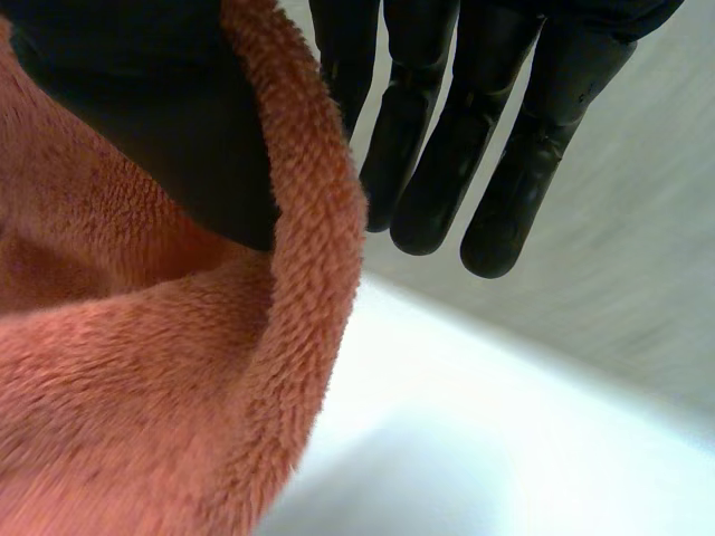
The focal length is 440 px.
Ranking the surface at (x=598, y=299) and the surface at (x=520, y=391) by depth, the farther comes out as the surface at (x=598, y=299).
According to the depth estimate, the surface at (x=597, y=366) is forty-six centimetres from the camera.
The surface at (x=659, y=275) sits forty-eight centimetres from the camera.
